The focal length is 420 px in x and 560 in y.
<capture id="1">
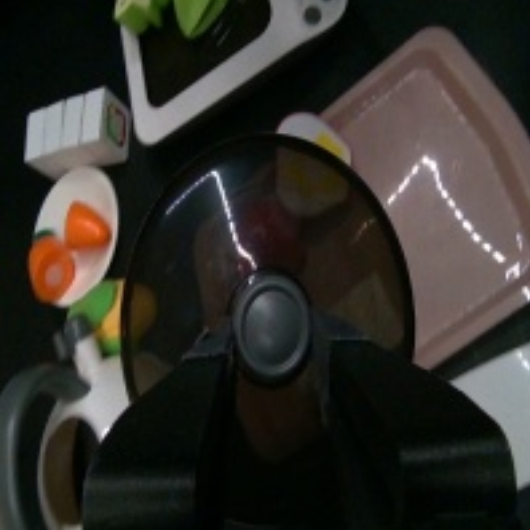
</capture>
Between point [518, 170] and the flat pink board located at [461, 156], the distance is 3.3 centimeters.
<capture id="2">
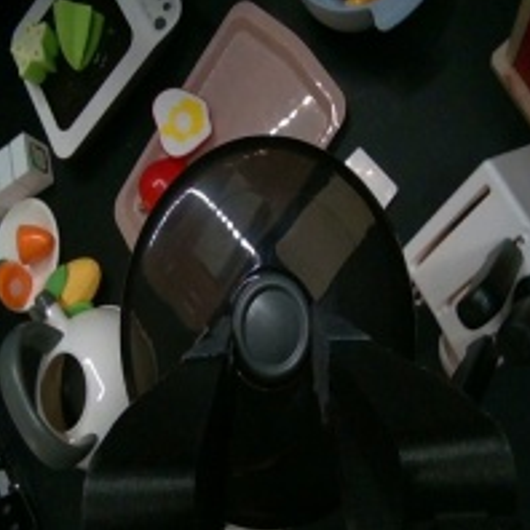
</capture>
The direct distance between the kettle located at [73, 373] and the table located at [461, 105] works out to 37.7 centimeters.
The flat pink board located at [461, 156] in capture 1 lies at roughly 27.2 centimeters from the camera.
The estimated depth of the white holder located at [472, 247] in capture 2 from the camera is 23.7 centimeters.
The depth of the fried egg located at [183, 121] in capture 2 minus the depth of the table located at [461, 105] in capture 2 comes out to 5.8 centimeters.
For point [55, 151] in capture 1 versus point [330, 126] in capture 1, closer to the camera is point [330, 126] in capture 1.
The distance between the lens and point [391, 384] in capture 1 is 9.2 centimeters.
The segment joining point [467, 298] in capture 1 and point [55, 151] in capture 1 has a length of 33.2 centimeters.
